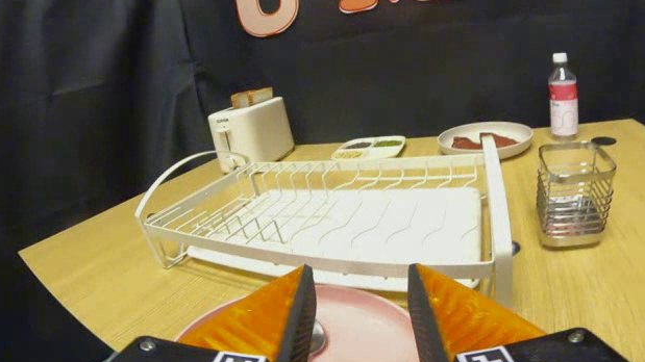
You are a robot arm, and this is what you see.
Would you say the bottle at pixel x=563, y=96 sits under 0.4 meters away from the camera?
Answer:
no
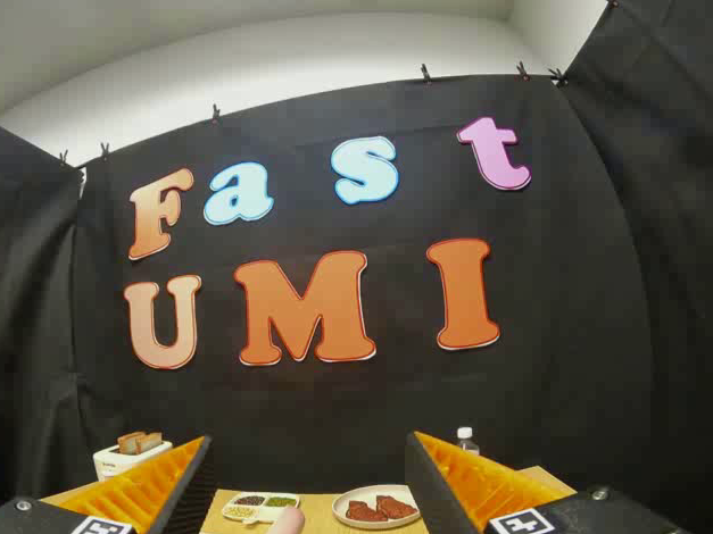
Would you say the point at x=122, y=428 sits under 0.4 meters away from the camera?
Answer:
no
